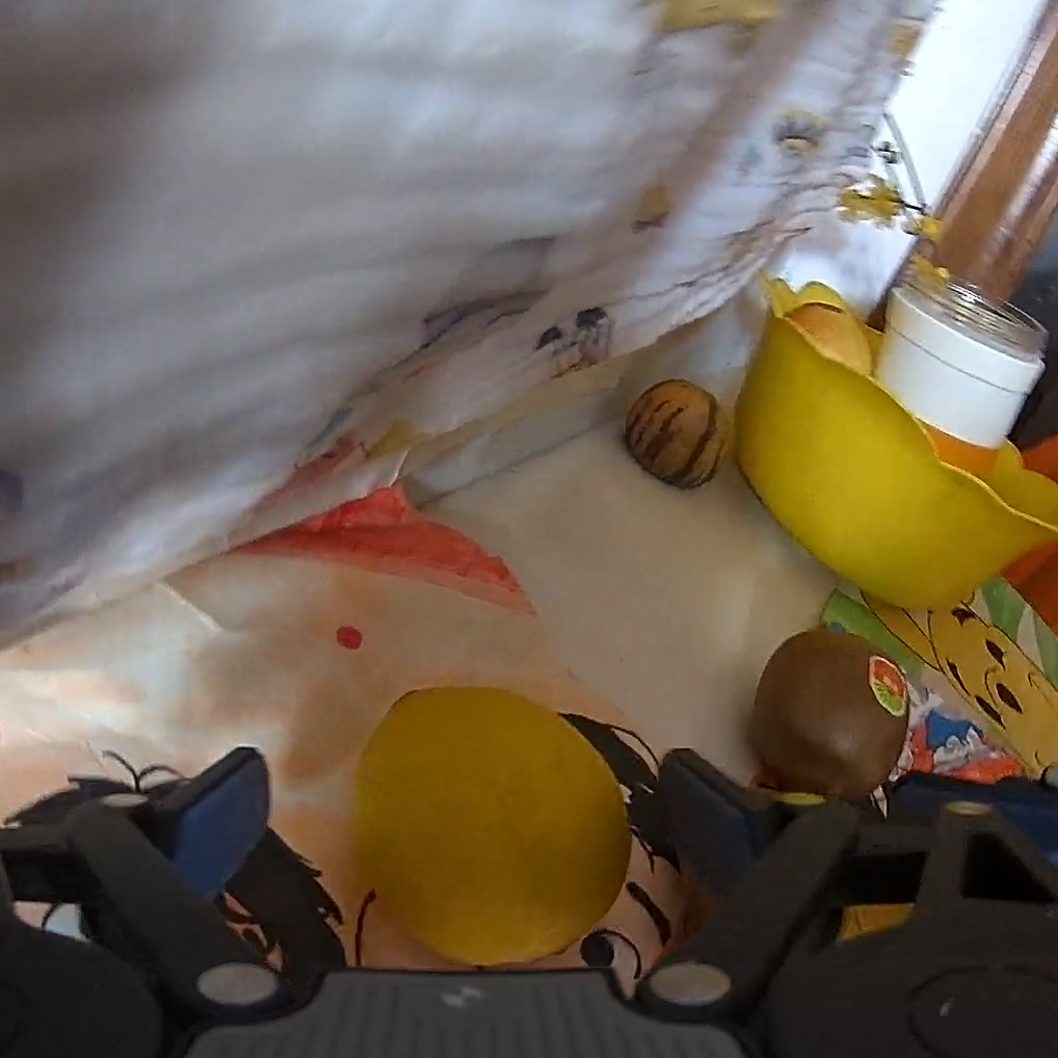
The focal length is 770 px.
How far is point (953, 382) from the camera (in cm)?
29.4
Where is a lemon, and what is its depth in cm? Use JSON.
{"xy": [492, 825], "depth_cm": 13.0}
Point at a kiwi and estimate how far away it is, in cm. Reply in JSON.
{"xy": [832, 721], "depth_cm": 21.6}
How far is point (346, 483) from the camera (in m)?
0.189
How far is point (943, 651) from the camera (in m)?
0.366
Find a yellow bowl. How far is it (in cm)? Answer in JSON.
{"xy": [864, 487], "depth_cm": 31.2}
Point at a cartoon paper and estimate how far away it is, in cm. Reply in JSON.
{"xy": [271, 643], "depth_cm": 18.3}
